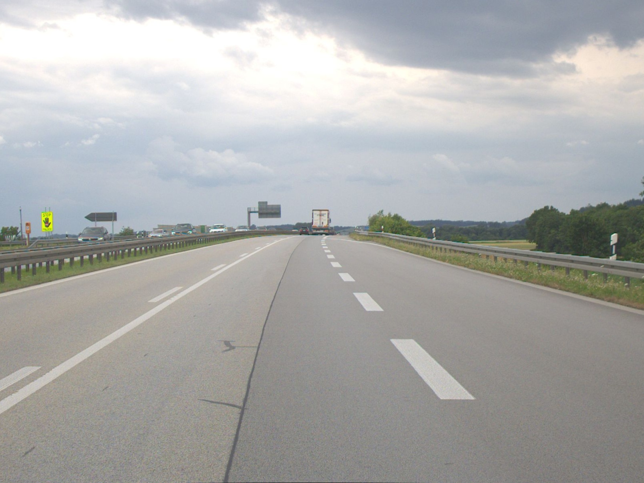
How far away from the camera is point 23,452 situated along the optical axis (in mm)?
8797

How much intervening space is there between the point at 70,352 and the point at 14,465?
22.5 ft

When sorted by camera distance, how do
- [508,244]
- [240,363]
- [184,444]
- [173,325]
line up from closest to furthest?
1. [184,444]
2. [240,363]
3. [173,325]
4. [508,244]

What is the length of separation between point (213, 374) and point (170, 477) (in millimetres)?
5522

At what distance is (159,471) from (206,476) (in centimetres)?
32

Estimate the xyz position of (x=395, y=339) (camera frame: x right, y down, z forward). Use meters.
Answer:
(0.94, 1.24, 17.58)

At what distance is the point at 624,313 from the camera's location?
22698 millimetres

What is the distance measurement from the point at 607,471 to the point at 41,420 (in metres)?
4.21

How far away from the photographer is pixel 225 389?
1215 centimetres

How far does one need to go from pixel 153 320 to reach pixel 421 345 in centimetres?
495

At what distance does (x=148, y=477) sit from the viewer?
313 inches

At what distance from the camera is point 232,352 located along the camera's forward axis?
51.3 ft

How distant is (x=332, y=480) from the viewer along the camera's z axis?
314 inches

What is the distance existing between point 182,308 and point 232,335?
572cm

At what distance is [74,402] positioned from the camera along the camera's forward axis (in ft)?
36.8

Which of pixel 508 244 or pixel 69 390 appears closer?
pixel 69 390

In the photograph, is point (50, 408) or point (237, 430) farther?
point (50, 408)

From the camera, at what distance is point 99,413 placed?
10.6m

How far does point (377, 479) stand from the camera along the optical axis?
7979 millimetres

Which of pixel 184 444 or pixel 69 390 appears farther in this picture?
pixel 69 390

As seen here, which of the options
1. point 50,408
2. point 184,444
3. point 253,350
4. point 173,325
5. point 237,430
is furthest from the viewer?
point 173,325

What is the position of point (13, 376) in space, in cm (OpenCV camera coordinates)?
(-289, 125, 1287)

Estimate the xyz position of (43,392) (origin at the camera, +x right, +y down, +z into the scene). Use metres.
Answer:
(-2.37, 1.28, 11.72)
